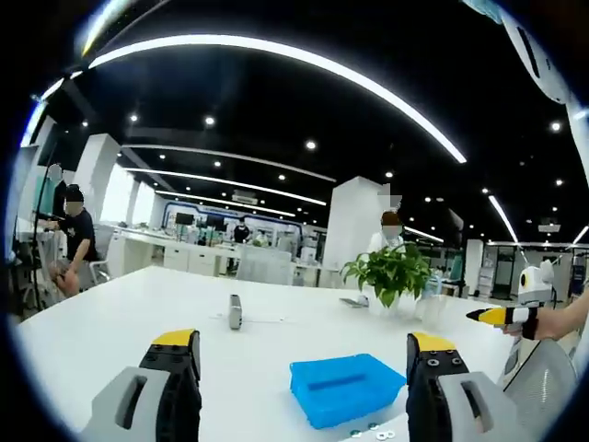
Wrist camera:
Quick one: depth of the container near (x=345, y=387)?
0.274m
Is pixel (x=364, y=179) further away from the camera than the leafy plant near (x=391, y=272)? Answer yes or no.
yes
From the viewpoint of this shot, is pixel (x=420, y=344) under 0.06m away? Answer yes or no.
no
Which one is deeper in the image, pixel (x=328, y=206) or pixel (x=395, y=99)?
pixel (x=328, y=206)
